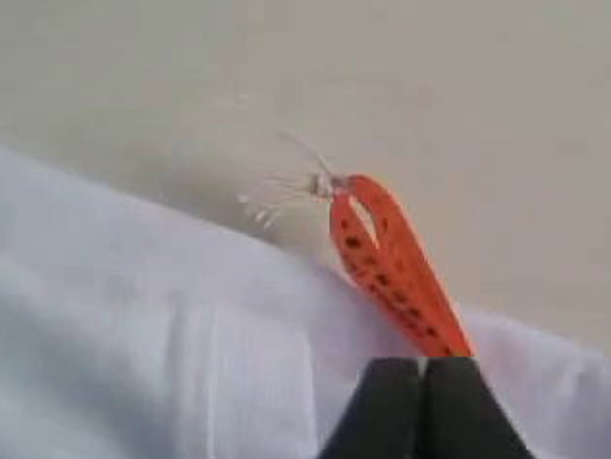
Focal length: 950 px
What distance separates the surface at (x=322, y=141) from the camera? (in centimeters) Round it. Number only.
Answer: 21
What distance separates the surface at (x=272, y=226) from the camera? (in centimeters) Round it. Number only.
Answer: 21
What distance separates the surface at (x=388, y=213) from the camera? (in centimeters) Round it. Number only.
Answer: 20
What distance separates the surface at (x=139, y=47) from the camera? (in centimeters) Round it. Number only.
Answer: 22
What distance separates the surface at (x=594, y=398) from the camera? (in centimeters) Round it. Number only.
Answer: 20
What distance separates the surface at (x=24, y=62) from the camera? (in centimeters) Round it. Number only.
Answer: 21
